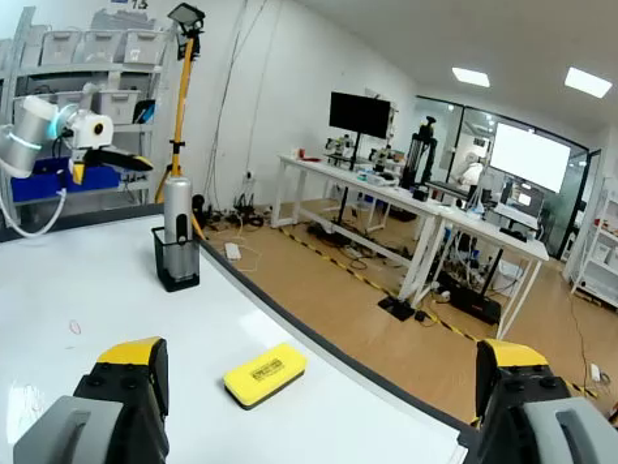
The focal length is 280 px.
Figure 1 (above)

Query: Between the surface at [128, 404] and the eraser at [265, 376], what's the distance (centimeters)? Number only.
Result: 28.4
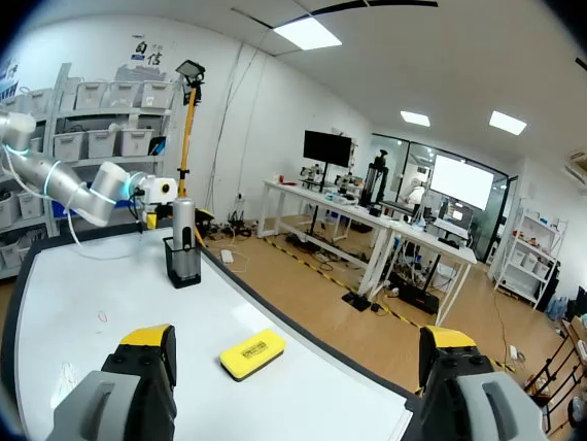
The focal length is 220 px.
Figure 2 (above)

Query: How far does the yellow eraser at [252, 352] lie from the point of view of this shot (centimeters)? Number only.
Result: 28.4
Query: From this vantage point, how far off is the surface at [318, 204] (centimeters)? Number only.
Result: 208.6
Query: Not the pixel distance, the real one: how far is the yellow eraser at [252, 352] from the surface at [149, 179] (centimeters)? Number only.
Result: 46.8
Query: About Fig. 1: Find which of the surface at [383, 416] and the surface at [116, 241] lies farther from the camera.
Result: surface at [116, 241]
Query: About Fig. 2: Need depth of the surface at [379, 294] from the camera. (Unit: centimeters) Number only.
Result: 198.0
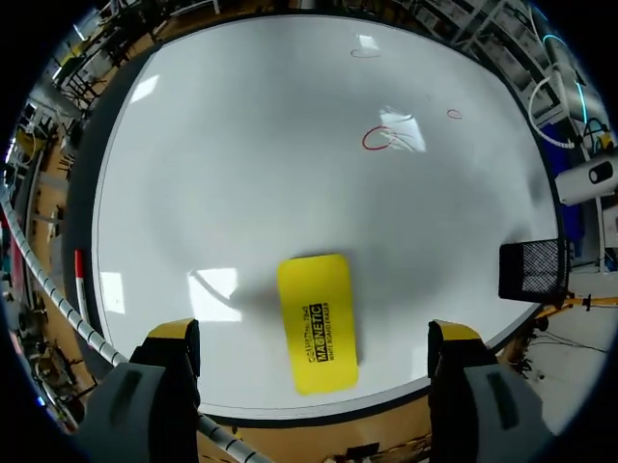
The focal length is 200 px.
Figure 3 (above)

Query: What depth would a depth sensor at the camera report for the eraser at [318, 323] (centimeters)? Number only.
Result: 13.0
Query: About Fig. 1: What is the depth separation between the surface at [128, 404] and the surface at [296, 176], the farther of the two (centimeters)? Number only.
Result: 345.8
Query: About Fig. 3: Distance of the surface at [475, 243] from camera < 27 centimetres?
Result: Yes.
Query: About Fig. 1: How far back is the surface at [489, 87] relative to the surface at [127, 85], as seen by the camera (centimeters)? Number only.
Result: 217.3
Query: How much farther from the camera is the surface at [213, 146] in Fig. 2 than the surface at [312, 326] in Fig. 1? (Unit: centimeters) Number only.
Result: 97.0
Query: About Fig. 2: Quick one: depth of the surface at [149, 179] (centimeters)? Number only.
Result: 46.1
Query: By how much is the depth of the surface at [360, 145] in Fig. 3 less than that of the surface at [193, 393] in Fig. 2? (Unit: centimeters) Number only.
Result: 3.3
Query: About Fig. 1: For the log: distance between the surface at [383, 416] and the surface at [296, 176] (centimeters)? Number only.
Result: 336.9
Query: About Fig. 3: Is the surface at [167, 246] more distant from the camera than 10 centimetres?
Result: Yes.
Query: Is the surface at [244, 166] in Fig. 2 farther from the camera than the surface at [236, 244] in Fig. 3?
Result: Yes.
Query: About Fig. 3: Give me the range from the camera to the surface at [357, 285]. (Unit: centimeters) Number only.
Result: 16.1
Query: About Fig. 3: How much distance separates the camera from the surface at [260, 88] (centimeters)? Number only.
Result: 17.4
